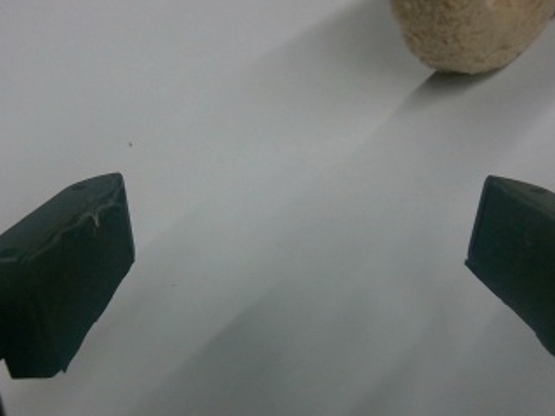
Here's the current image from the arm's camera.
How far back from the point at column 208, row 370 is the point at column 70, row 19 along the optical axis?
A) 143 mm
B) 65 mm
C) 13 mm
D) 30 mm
A

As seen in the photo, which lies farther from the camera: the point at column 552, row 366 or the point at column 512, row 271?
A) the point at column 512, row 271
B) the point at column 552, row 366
B

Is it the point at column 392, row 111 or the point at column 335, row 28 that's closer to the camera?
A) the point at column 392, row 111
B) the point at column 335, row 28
A

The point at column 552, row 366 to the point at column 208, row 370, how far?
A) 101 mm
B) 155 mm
A

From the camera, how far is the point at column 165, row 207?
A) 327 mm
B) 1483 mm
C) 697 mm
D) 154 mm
D

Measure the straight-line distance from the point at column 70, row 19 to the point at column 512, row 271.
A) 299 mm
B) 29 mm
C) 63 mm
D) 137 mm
A

